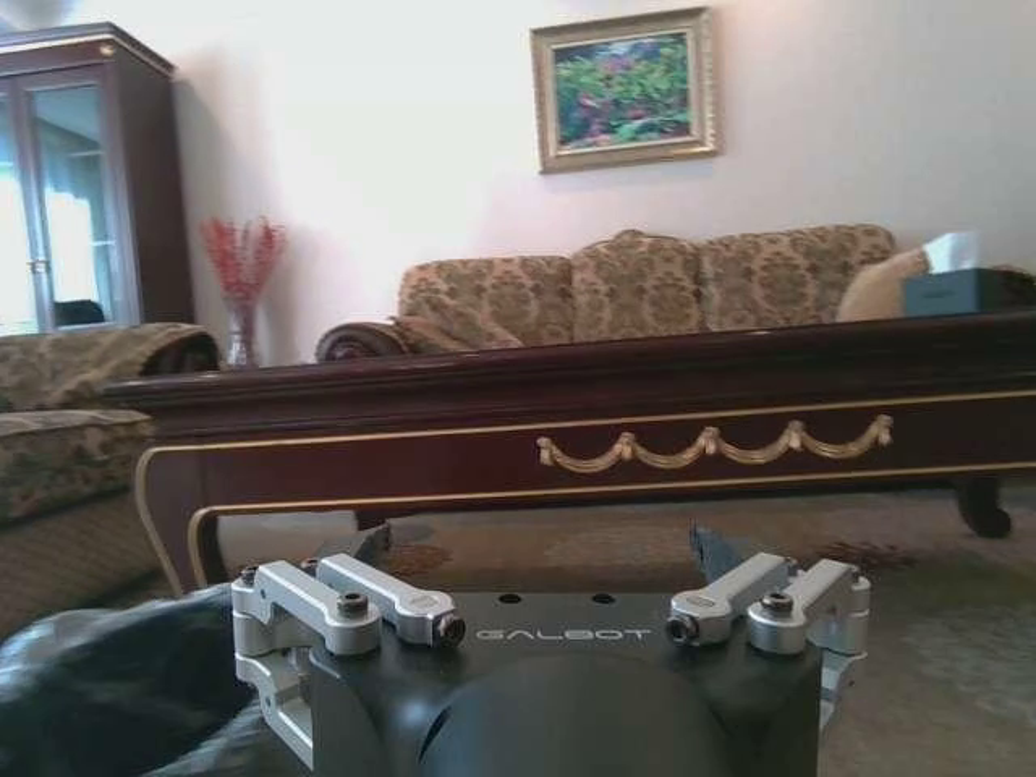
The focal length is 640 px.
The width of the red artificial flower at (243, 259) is 28.3 centimetres.
